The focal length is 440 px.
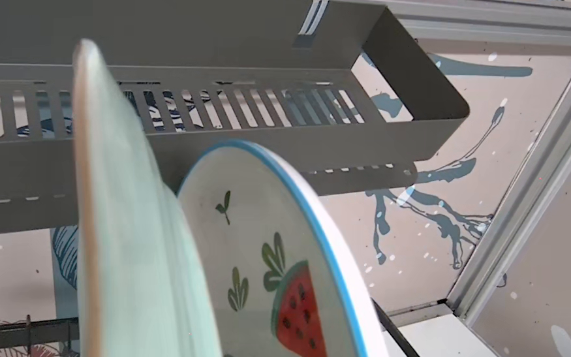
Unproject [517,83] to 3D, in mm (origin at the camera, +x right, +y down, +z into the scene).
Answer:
(269, -102, 619)

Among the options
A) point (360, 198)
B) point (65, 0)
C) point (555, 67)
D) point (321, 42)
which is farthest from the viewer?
point (555, 67)

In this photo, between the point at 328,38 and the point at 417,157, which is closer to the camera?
the point at 417,157

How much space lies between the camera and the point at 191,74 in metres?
0.333

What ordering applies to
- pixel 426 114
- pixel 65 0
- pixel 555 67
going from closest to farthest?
pixel 65 0, pixel 426 114, pixel 555 67

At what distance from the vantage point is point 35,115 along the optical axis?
251 millimetres

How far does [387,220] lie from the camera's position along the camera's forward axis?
0.639 metres

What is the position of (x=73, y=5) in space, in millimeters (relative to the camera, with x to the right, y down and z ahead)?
(-130, -99, 260)

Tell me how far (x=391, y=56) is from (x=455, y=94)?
2.76 inches

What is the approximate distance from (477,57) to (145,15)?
404 millimetres

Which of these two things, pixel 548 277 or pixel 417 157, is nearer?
pixel 417 157

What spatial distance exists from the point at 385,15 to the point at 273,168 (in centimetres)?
28.7

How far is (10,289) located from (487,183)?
2.084 feet

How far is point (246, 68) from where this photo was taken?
14.22 inches

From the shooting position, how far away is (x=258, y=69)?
0.367 meters

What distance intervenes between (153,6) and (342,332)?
0.247 m

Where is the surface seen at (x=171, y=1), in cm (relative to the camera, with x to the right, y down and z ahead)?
(-7.7, -10.7, 29.0)

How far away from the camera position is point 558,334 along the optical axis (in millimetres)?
708

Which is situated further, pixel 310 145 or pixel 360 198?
pixel 360 198

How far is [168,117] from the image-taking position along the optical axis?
29.8 cm

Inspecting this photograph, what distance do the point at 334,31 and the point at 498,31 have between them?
19.4 cm

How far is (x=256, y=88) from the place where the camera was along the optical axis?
35.4 cm

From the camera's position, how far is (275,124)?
33.9 cm
